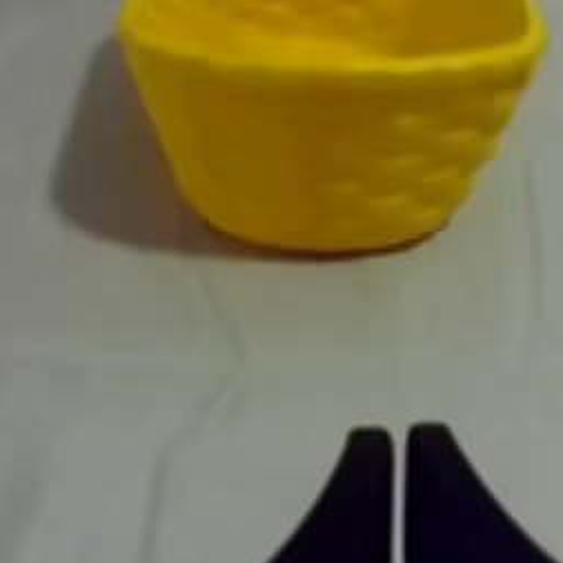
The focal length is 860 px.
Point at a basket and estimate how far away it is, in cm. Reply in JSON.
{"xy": [332, 25], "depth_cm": 54.8}
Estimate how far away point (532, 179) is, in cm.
49.9
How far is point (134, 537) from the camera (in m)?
0.301
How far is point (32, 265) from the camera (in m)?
0.403
